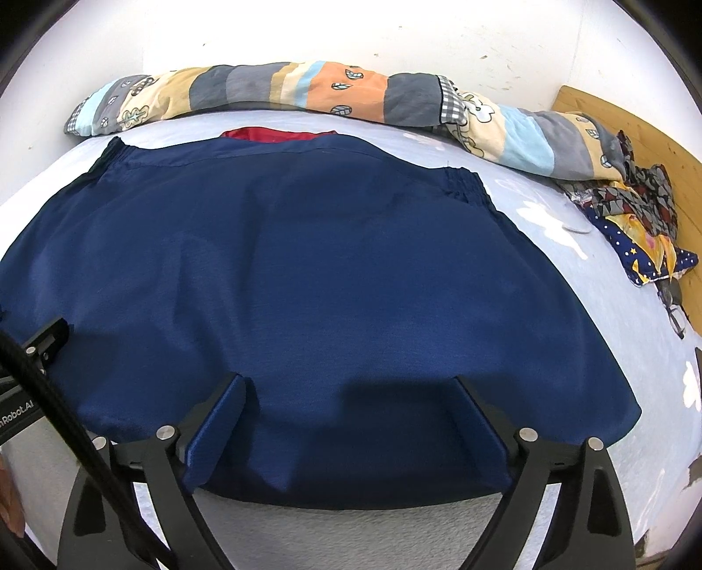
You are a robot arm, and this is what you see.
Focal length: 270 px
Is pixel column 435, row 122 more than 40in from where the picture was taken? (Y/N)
N.

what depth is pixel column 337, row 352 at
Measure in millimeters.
118mm.

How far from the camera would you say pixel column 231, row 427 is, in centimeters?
9cm.

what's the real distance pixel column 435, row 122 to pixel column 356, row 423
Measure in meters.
0.58m.

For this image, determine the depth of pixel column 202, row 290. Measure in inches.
5in.

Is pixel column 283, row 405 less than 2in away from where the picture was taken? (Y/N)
N.

